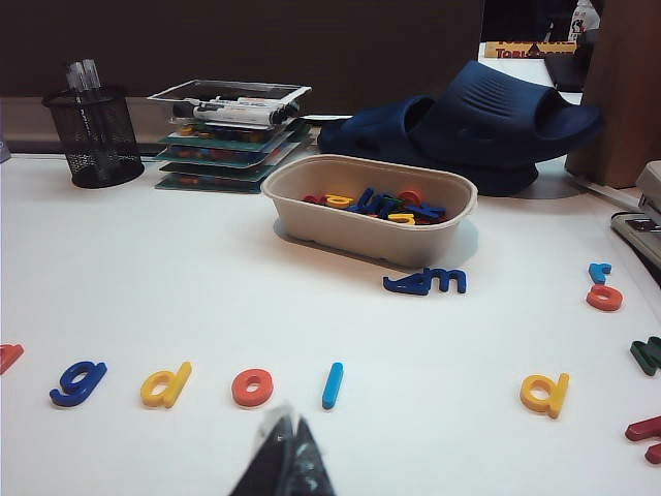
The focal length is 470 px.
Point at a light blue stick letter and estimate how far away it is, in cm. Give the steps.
Position in the image: (333, 384)
Edges: (325, 410), (339, 362)
Apparent size = √((339 − 325)² + (410 − 362)²) = 50 px
Physical size ≈ 3.2 cm
Depth = focal length × physical size ÷ apparent size = 470 × 3.2 ÷ 50 = 30.1 cm
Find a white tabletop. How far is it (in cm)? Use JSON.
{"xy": [154, 279], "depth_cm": 39.2}
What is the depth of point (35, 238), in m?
0.460
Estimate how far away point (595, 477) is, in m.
0.233
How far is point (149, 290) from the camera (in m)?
0.379
